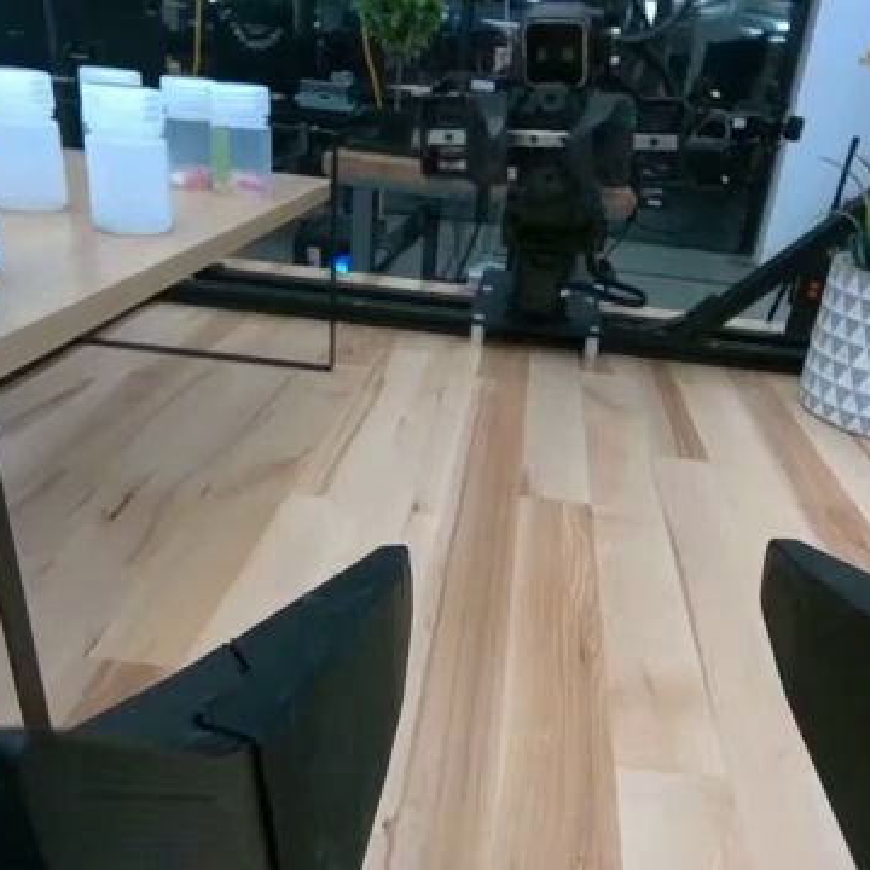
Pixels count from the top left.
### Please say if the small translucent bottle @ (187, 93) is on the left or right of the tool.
Left.

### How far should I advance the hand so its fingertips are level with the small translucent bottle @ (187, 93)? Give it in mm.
379 mm.

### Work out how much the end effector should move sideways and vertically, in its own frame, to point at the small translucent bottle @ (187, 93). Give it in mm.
Left: 196 mm, then up: 91 mm.

